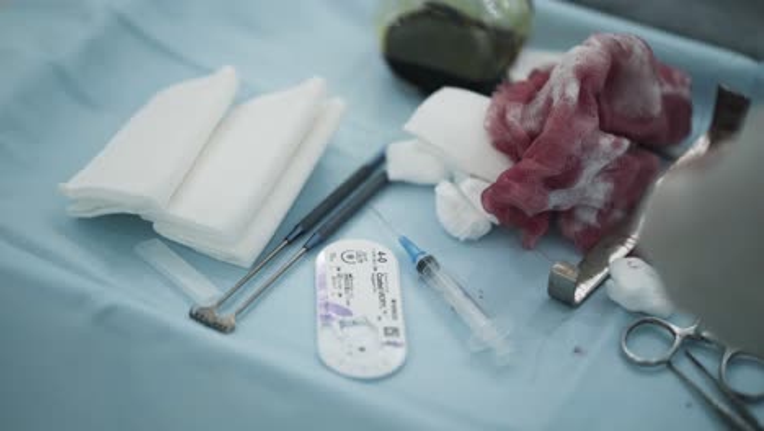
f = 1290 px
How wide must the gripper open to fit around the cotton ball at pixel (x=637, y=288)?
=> ~0.030 m.
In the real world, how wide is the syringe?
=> ~0.013 m.
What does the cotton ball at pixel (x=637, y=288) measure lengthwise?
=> ~0.047 m.
